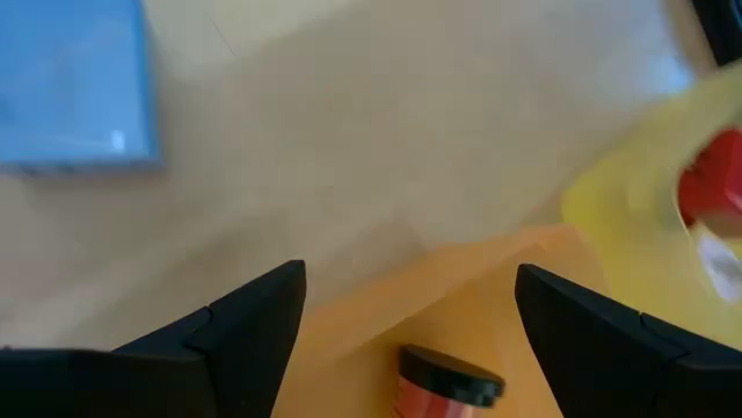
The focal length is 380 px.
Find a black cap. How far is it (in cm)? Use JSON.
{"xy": [446, 389], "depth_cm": 13.8}
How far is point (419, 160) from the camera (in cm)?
18.5
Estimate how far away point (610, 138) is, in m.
0.243
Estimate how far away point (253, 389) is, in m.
0.074
